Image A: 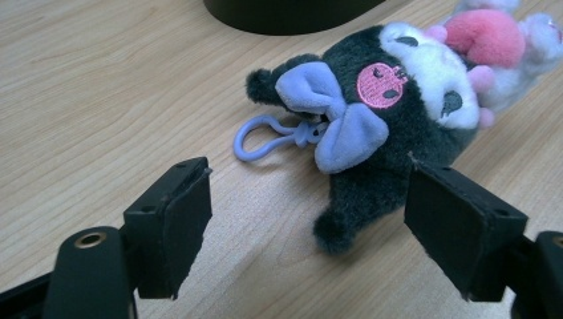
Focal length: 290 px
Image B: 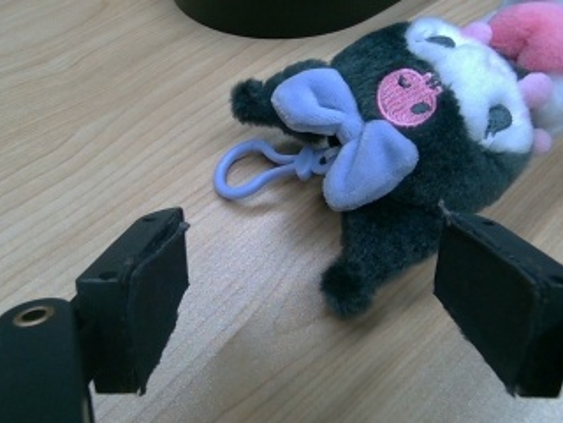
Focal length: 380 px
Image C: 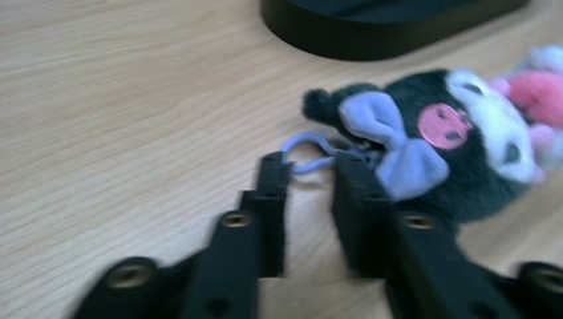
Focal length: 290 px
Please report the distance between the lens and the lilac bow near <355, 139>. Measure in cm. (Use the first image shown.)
approximately 10.7 centimetres
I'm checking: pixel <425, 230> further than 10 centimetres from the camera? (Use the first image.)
nope
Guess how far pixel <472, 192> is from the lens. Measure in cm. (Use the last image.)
approximately 10.8 centimetres
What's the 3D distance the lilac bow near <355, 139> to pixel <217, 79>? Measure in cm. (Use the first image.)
approximately 11.3 centimetres
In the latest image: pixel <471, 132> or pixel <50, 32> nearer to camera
pixel <471, 132>
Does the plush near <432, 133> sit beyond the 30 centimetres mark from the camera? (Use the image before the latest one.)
nope
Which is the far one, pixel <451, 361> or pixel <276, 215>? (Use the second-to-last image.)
pixel <276, 215>
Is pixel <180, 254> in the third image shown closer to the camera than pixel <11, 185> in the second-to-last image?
yep
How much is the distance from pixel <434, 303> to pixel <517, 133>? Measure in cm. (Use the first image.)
approximately 10.2 centimetres
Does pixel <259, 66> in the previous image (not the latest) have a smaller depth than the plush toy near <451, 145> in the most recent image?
nope
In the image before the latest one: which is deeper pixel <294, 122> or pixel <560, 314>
pixel <294, 122>
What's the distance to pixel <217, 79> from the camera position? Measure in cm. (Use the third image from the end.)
approximately 18.5 centimetres
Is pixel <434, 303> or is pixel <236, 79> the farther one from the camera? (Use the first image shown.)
pixel <236, 79>
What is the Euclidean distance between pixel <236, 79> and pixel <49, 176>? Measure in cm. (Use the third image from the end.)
approximately 11.7 centimetres
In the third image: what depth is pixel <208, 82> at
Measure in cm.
approximately 19.2 centimetres
